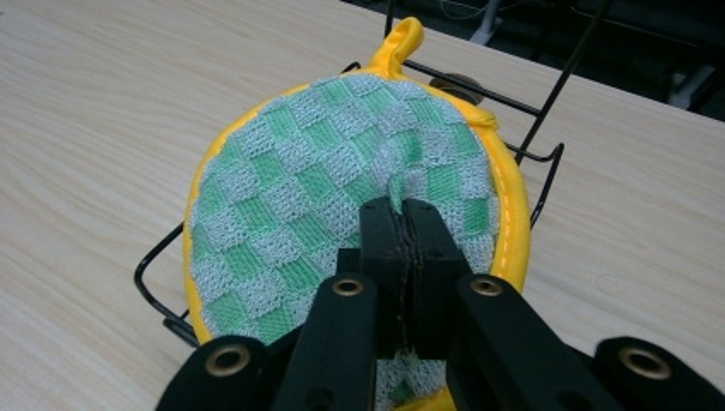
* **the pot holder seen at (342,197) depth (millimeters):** 121
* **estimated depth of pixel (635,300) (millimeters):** 219
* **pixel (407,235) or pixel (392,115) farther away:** pixel (392,115)
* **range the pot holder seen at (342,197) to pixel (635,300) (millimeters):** 204
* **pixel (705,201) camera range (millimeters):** 267
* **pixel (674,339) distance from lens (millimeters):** 206
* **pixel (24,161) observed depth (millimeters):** 260
